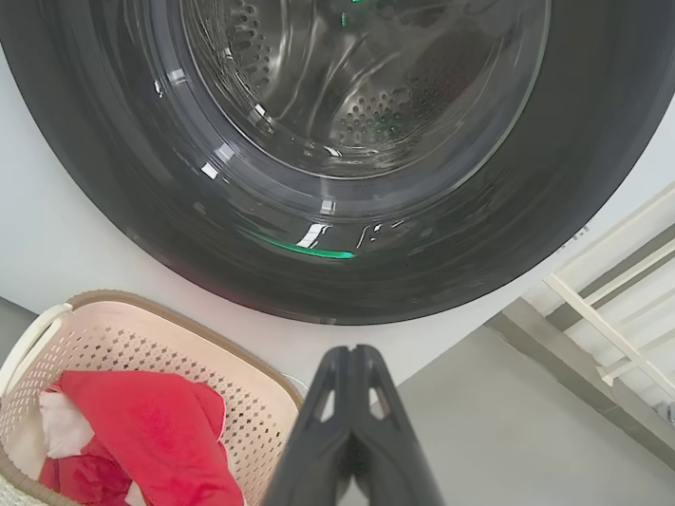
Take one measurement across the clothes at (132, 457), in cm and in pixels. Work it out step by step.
Actual span ≈ 17.3 cm
Opposite edges: (48, 457), (227, 459)
Span in the image = √((227 - 48)² + (459 - 457)²) = 179 px
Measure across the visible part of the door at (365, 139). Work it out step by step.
Actual span ≈ 47.1 cm
Opposite edges: (46, 139), (650, 139)
Span in the image = 650 - 46 = 604 px
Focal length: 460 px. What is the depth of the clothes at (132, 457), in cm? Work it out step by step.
Distance = focal length · actual span / span in the image = 460 · 17.3 / 179 = 44.5 cm
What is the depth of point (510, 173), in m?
0.381
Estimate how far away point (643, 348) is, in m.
1.653
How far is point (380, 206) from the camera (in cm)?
44.1
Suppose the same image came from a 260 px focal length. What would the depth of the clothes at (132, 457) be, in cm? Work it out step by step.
Distance = focal length · actual span / span in the image = 260 · 17.3 / 179 = 25.1 cm
